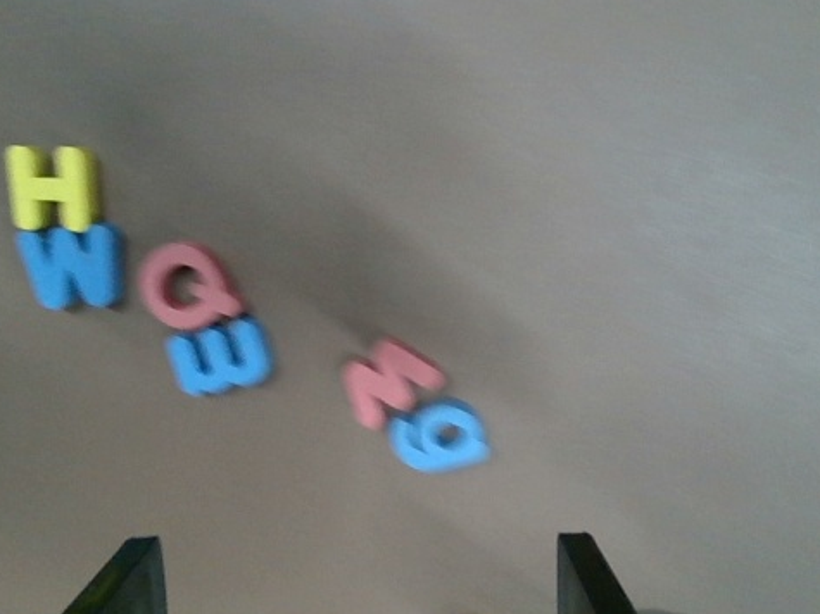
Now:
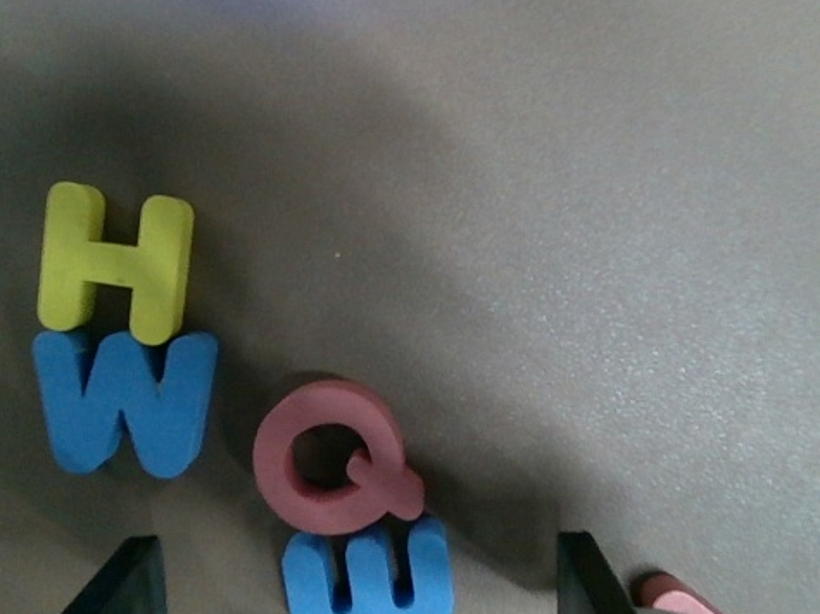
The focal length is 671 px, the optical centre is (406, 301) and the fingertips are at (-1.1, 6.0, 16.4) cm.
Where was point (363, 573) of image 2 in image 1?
[213, 349]
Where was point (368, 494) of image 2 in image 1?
[205, 302]
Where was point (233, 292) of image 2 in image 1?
[124, 195]
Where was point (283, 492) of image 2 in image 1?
[159, 305]
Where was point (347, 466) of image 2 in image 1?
[192, 288]
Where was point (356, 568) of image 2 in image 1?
[208, 346]
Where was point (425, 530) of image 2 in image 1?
[247, 322]
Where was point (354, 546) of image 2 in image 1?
[205, 333]
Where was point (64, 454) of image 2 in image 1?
[41, 298]
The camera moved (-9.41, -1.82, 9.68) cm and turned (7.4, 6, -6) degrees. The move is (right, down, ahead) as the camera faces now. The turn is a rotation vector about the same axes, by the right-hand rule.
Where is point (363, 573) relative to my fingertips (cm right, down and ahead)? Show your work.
In image 1: (213, 349)
Lens distortion: small
Without the rotation = (213, 349) rotated by (-7.4, -6, 6) degrees = (121, 415)
Parallax in x = 121 - 363 = -242 px
Pixels from centre = 121 - 406 = -285 px
Depth = (focal length × move right - pixels from centre × move ahead) / parallax = (671 × (-9.41) - (-285) × 9.68) / (-242) = (-6314.11 - (-2758.8)) / (-242) = -3555.31 / (-242) = 14.7 cm
Right of the camera = (x - centre x) × depth / focal length = (363 - 406) × 14.7 / 671 = -0.9 cm
Down from the camera = (y - centre y) × depth / focal length = (573 - 301) × 14.7 / 671 = 6.0 cm
From the fingertips = (right, down, depth) - fingertips = (-0.9, 6.0, 14.7) - (-1.1, 6.0, 16.4) = (0.2, 0.0, -1.7) cm
Would the fingertips close on that exact spot? yes
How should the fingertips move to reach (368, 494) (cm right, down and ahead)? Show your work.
In image 1: (205, 302)
Lens distortion: small
Without the rotation = (205, 302) rotated by (-7.4, -6, 6) degrees = (120, 365)
Parallax in x = 120 - 368 = -248 px
Pixels from centre = 120 - 406 = -286 px
Depth = (focal length × move right - pixels from centre × move ahead) / parallax = (671 × (-9.41) - (-286) × 9.68) / (-248) = (-6314.11 - (-2768.48)) / (-248) = -3545.63 / (-248) = 14.3 cm
Right of the camera = (x - centre x) × depth / focal length = (368 - 406) × 14.3 / 671 = -0.8 cm
Down from the camera = (y - centre y) × depth / focal length = (494 - 301) × 14.3 / 671 = 4.1 cm
From the fingertips = (right, down, depth) - fingertips = (-0.8, 4.1, 14.3) - (-1.1, 6.0, 16.4) = (0.3, -1.9, -2.1) cm
Would the fingertips close on that exact spot? no
